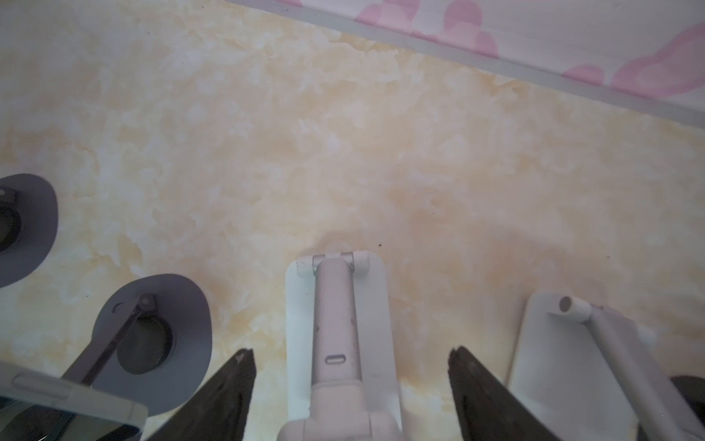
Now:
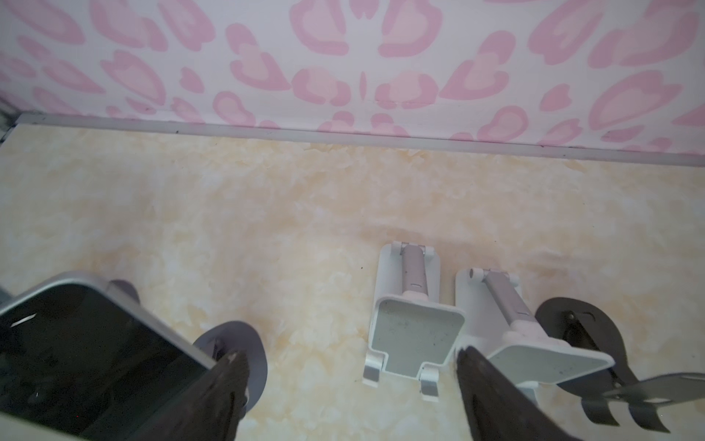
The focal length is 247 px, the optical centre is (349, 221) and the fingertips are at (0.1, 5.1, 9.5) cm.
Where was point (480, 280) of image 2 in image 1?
[582, 320]
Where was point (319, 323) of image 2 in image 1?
[298, 311]
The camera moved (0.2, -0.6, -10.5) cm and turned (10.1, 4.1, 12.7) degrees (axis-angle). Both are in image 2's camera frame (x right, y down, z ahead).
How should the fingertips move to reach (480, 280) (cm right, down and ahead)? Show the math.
In image 1: (582, 320)
Lens distortion: small
Corrected for the turn = (582, 320) rotated by (-10.1, -4.1, -12.7) degrees = (585, 311)
Shift in x = 585 - 480 = 105 px
Pixels from centre = 585 - 349 = 236 px
Depth = (focal length · move right - pixels from centre · move ahead) / shift = (247 · 0.2 - 236 · (-10.5)) / 105 = (49.4 - (-2478)) / 105 = 2527.4 / 105 = 24.1 cm
Right of the camera ≈ 12.8 cm
Down from the camera ≈ 5.3 cm
From the fingertips = (right, down, depth) - fingertips = (12.8, 5.3, 24.1) - (0.1, 5.1, 9.5) = (12.7, 0.2, 14.6) cm
Between the fingers? no
